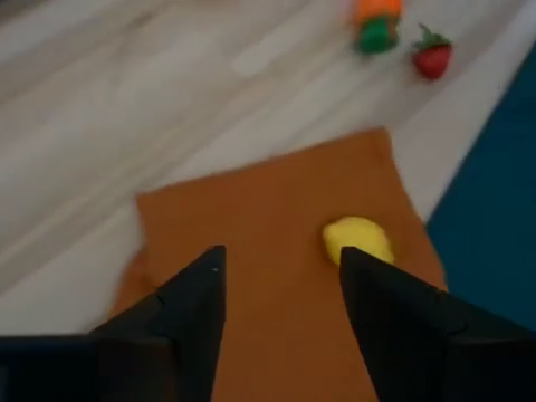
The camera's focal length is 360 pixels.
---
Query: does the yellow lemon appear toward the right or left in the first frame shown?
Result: right
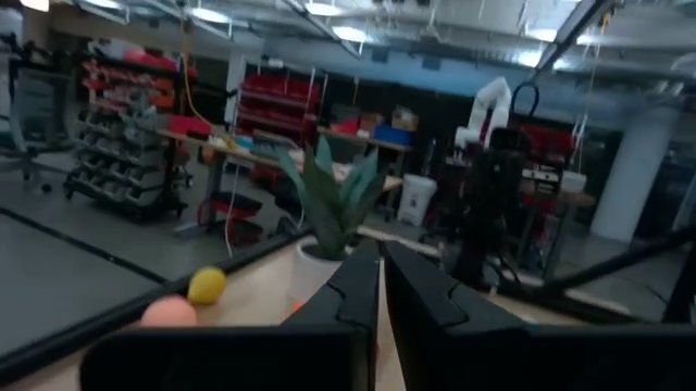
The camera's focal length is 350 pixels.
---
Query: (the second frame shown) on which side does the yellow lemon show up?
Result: left
